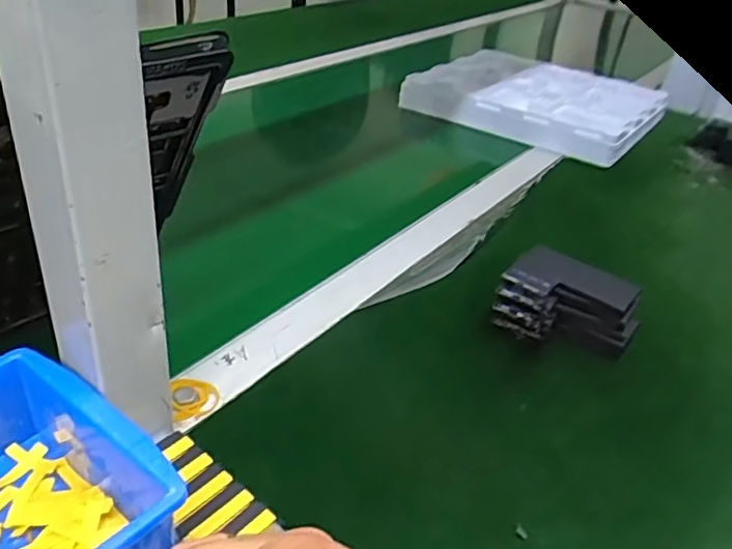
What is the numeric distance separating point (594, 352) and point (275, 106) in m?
1.138

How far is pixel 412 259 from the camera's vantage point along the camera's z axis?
560mm

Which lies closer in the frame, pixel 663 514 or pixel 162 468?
pixel 162 468

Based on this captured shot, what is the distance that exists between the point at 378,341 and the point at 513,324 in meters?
0.102

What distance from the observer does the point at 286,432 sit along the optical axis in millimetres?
370

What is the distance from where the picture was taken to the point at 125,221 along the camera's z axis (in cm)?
28.1

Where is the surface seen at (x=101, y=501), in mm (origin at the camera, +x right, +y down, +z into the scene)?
(-130, 112, 309)

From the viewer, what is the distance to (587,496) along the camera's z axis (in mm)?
368

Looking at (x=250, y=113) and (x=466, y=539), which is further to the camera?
(x=250, y=113)

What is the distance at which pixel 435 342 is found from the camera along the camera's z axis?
456mm

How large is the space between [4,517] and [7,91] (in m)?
0.205

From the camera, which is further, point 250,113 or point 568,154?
point 250,113

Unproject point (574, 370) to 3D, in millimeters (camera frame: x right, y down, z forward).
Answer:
(150, 69, 450)

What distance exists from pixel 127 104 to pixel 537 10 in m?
1.665

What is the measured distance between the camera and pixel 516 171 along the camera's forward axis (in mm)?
726

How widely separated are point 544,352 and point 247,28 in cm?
101.5

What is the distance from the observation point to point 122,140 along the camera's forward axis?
26.4 cm

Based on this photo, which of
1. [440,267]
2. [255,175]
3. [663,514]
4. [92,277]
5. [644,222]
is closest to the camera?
[92,277]

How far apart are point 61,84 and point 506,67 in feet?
3.103

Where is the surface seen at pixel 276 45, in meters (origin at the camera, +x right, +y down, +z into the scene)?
(-0.164, -0.419, 1.148)

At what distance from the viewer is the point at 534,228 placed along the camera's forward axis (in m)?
0.597

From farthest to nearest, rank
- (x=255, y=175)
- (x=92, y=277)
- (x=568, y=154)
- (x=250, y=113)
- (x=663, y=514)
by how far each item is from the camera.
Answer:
(x=250, y=113) → (x=255, y=175) → (x=568, y=154) → (x=663, y=514) → (x=92, y=277)

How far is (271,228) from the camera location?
115.7 centimetres
